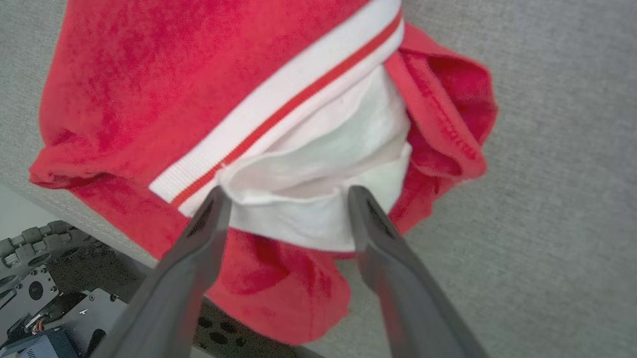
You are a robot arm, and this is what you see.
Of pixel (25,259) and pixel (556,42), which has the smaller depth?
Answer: Pixel (556,42).
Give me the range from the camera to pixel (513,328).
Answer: 0.144 m.
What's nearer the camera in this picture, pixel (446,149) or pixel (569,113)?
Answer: Pixel (446,149).
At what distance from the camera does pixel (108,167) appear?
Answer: 0.121 m.
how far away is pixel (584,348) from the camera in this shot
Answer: 0.141 m.
